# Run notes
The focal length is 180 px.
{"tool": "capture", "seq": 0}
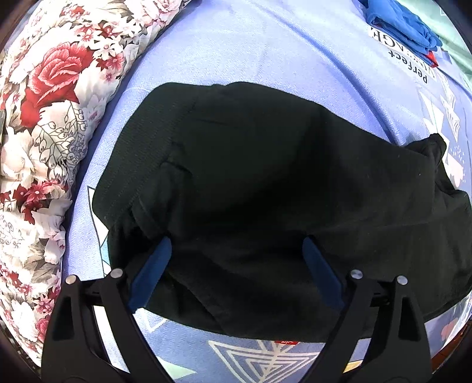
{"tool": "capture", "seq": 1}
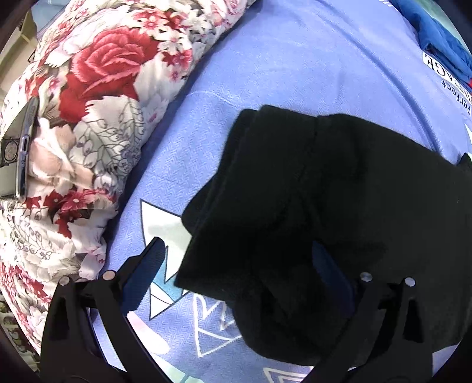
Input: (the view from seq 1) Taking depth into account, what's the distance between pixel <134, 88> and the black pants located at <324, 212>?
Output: roughly 20 centimeters
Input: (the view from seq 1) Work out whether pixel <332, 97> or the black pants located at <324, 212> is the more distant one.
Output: pixel <332, 97>
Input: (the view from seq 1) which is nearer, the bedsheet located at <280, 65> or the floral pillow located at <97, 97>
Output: the floral pillow
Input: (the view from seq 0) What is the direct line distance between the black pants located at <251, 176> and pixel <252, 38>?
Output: roughly 23 centimeters
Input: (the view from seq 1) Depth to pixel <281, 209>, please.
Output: roughly 12 centimeters
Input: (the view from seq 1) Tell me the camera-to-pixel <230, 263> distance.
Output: roughly 12 centimeters
